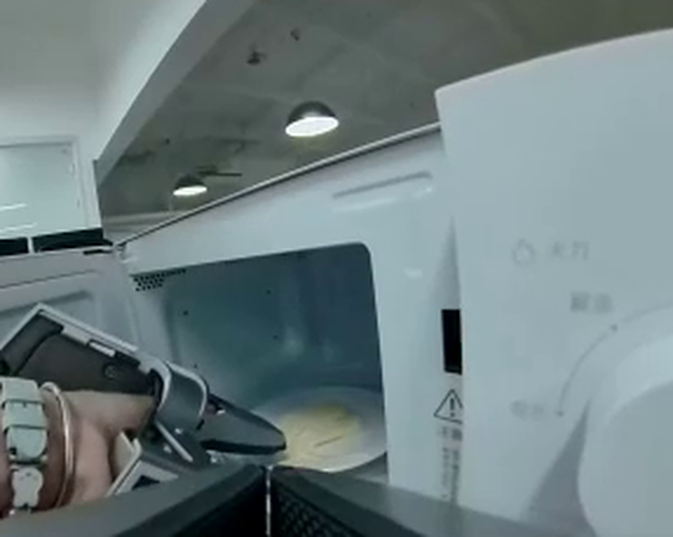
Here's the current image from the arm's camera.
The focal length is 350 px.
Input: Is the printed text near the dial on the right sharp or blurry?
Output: Blurry and faint
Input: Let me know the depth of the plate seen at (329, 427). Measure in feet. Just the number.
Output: 0.9
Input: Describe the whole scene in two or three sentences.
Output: A white microwave stands open, with a pale yellow item lying on the round surface inside it. A hand wearing a watch and a bangle holds a dark gripper device that reaches into the opening. Hanging lamps glow beneath a grey ceiling in the background.
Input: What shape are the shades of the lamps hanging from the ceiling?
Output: Dome-shaped
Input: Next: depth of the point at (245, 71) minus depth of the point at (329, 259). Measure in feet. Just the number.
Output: 10.2
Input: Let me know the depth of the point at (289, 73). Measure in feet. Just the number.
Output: 12.8
